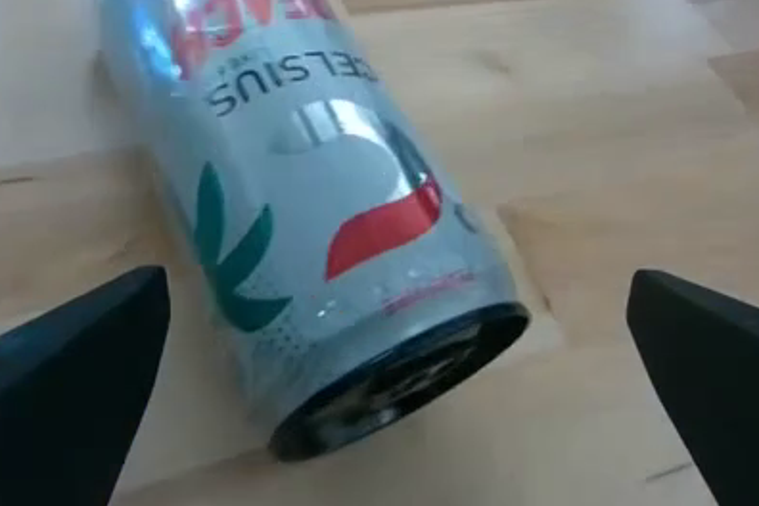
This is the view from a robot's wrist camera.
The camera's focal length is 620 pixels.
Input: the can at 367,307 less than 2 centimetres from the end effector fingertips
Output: Yes.
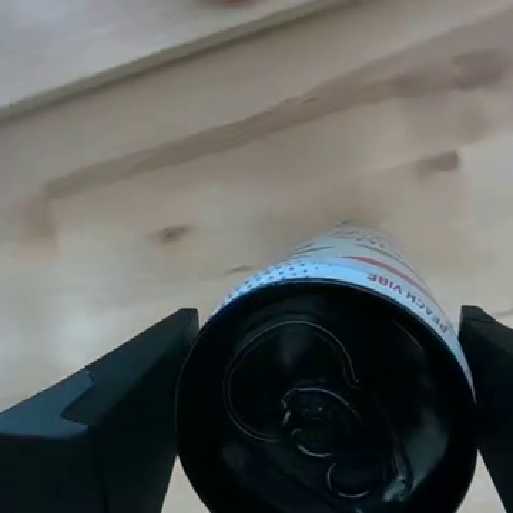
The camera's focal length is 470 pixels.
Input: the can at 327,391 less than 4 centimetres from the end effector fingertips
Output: Yes.
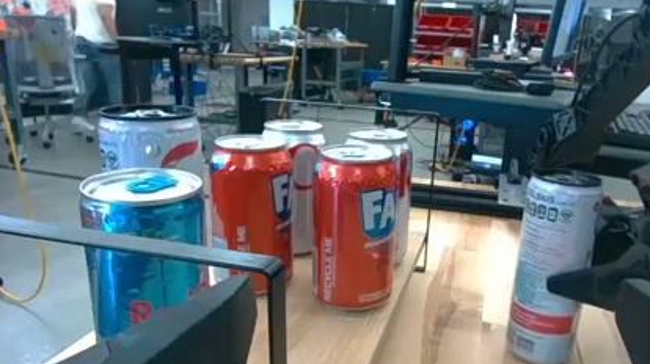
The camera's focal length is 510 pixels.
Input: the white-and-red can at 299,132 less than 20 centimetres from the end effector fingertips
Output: No.
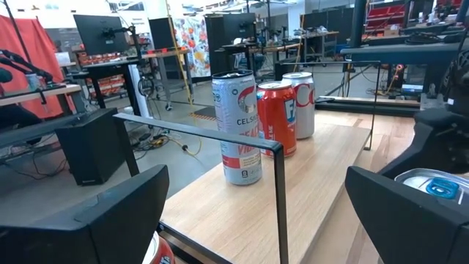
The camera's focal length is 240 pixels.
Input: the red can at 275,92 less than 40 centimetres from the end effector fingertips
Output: Yes.
